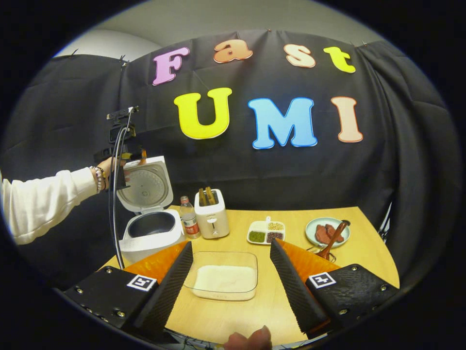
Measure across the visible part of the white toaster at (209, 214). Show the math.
True size ≈ 12.2 cm
Opposite edges: (196, 217), (226, 211)
Apparent size = √((226 - 196)² + (217 - 211)²) = 31 px
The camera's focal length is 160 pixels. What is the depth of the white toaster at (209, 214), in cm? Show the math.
Depth = focal length · true size / apparent size = 160 · 12.2 / 31 = 63.0 cm
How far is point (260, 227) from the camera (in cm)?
66.1
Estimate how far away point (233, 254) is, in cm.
51.4
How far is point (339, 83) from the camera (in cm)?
55.1
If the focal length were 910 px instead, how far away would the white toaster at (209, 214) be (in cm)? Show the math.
Depth = focal length · true size / apparent size = 910 · 12.2 / 31 = 358.1 cm
